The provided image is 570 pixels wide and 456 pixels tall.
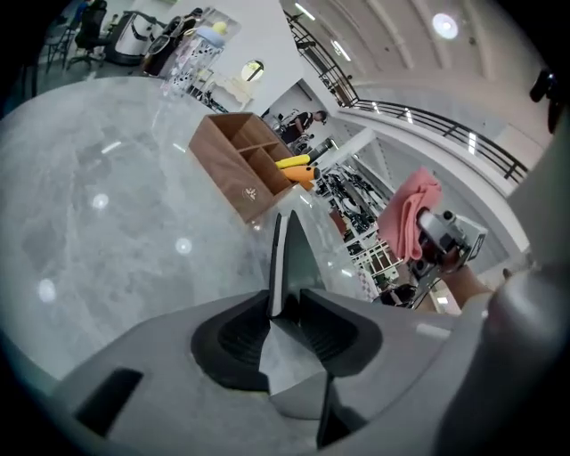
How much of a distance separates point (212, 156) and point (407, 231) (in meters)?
0.310

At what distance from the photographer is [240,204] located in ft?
0.702

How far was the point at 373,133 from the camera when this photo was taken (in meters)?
2.451

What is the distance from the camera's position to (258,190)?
195 millimetres

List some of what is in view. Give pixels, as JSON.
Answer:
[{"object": "book", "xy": [293, 250]}]

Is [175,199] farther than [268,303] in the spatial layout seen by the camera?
Yes

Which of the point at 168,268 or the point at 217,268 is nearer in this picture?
the point at 168,268

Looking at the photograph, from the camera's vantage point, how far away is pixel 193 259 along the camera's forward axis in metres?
0.130

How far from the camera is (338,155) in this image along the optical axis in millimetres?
2876

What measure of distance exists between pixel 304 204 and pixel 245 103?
3.340 m

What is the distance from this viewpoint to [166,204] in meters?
0.132

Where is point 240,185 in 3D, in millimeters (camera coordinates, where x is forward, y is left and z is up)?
(201, 71, 59)

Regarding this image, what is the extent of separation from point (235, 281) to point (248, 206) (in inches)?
4.55

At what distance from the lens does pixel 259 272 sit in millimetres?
194

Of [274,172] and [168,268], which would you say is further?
[274,172]

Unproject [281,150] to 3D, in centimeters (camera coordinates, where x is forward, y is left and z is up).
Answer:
(26.2, 0.7, 15.4)

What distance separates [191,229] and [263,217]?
0.150 metres

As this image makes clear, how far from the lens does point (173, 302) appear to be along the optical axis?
9.1 cm
